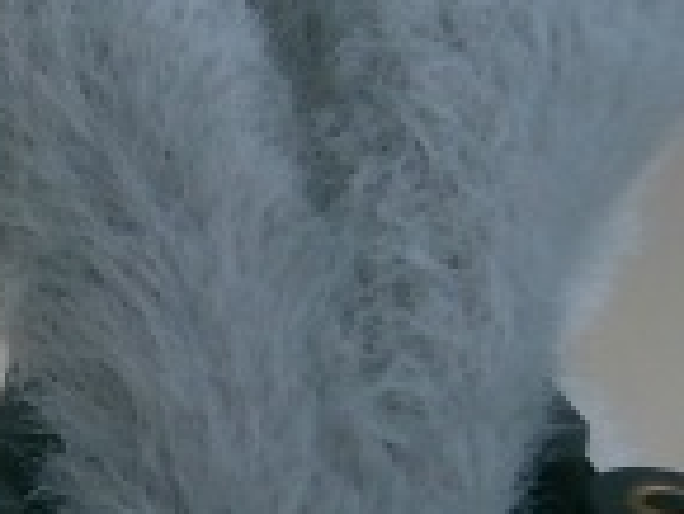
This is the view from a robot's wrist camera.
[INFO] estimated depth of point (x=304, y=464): 7.4 centimeters
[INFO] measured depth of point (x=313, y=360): 7.6 centimeters
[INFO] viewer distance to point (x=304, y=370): 7.5 centimeters
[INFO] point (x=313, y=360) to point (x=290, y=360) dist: 0.2 centimeters
